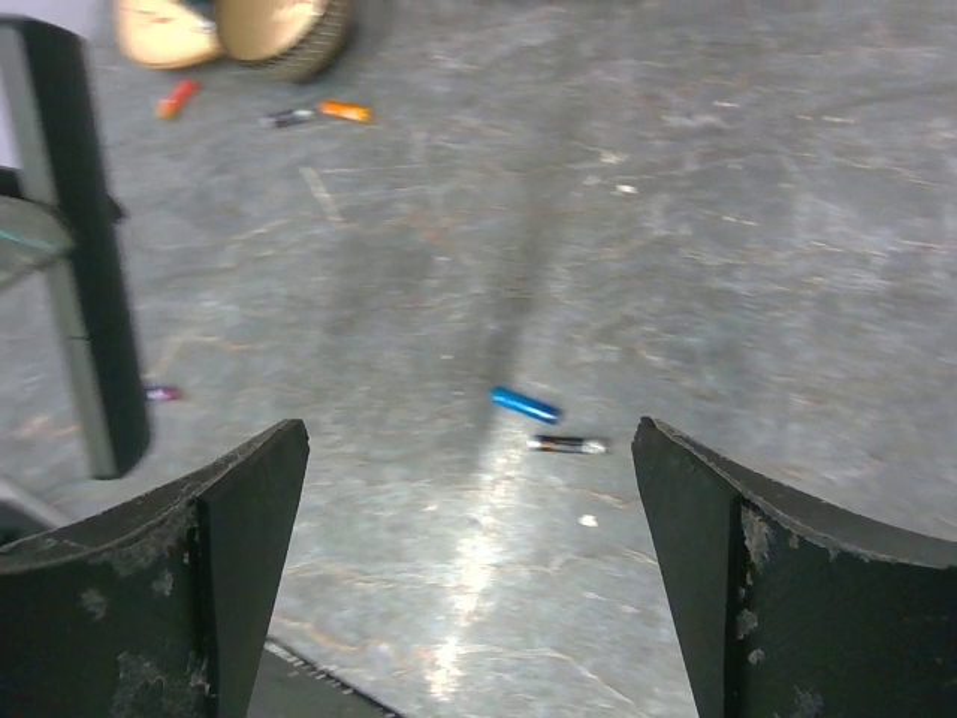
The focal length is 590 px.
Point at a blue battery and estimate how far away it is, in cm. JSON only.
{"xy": [503, 397], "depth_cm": 35.9}
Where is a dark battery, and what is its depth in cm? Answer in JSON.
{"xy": [559, 445], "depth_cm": 34.2}
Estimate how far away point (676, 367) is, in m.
0.334
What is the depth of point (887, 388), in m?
0.295
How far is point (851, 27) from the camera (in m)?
0.334
